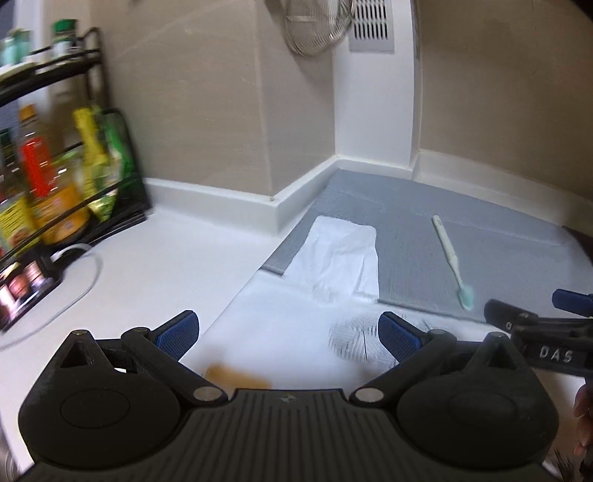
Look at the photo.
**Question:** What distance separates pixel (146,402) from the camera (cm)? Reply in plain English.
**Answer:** The camera is 5.1 centimetres from pixel (146,402).

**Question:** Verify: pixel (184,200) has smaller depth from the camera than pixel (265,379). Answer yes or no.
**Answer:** No.

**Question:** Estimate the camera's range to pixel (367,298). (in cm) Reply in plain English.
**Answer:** 26.8 centimetres.

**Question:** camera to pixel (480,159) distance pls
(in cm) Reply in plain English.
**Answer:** Its depth is about 48.4 centimetres.

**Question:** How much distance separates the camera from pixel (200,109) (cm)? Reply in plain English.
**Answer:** 33.8 centimetres or so.

